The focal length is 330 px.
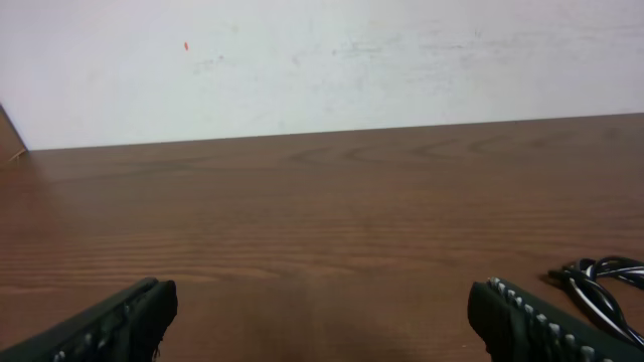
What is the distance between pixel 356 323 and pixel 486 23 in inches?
20.16

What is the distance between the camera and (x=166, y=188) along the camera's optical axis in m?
0.473

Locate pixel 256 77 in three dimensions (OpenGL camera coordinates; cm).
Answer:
(-11.7, 17.8, -56.1)

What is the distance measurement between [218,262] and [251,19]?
1.260ft

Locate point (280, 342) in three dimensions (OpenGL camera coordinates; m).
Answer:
(-0.036, -0.130, -0.263)

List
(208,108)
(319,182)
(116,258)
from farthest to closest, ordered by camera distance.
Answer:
(208,108)
(319,182)
(116,258)

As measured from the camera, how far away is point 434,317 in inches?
10.78

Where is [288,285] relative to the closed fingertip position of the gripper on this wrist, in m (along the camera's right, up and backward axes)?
(-0.034, -0.065, -0.217)

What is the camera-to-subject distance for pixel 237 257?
347 millimetres

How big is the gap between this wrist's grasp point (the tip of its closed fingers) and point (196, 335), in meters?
0.227

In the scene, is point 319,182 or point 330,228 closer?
point 330,228

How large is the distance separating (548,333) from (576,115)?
0.709 meters

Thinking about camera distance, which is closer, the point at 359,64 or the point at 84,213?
the point at 84,213

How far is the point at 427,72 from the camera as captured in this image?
22.18 inches

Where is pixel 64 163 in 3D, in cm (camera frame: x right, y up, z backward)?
(-45.2, 3.1, -56.3)

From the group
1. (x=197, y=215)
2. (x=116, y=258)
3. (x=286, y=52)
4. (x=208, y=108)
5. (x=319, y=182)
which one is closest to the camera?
(x=116, y=258)

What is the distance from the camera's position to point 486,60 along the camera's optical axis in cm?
55.6

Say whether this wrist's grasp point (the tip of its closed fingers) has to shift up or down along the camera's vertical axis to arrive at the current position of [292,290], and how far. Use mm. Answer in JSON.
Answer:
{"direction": "down", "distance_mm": 68}

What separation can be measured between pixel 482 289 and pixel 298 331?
0.692 ft

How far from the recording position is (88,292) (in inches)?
12.42

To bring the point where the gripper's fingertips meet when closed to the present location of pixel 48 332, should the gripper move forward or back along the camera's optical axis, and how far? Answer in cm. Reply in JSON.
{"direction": "back", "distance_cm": 3.5}

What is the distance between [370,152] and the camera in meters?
0.535

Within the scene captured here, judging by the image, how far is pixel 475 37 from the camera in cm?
53.7

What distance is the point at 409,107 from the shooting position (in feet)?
1.948

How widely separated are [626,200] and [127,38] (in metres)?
0.744

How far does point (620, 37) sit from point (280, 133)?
0.603 metres

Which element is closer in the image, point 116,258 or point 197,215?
point 116,258
